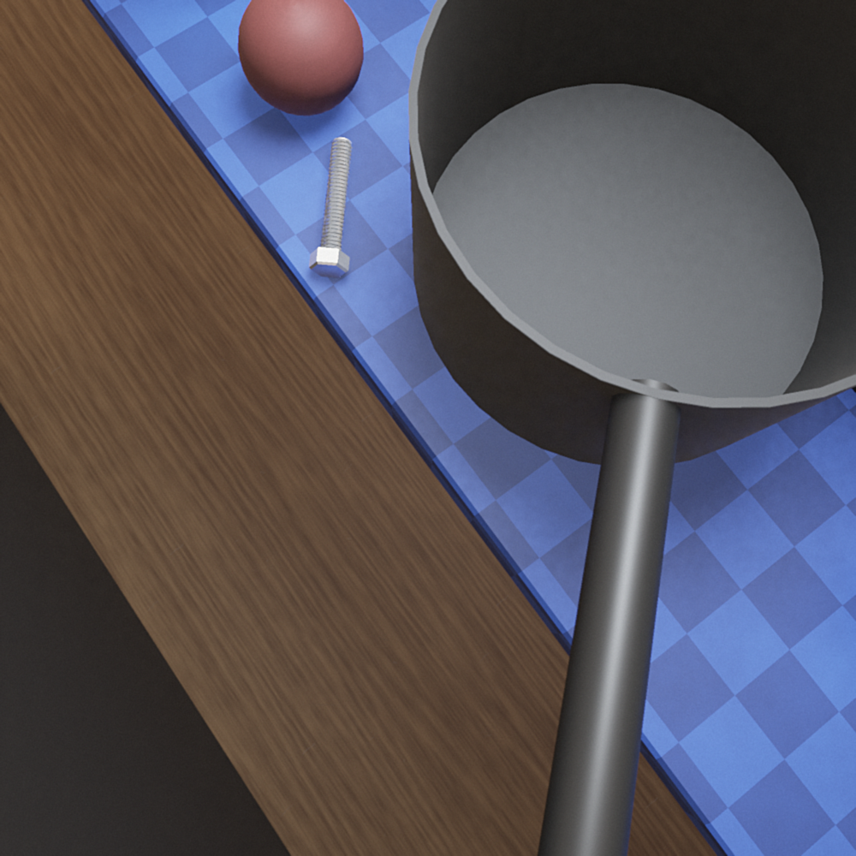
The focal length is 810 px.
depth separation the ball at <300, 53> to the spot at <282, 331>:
821 millimeters.
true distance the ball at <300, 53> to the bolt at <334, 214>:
67 millimeters.
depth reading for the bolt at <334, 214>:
369 millimeters.
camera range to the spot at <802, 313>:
373 millimeters.
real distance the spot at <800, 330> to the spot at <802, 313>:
9 millimeters.
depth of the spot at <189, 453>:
1122 millimeters.
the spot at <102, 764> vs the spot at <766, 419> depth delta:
422 millimeters.
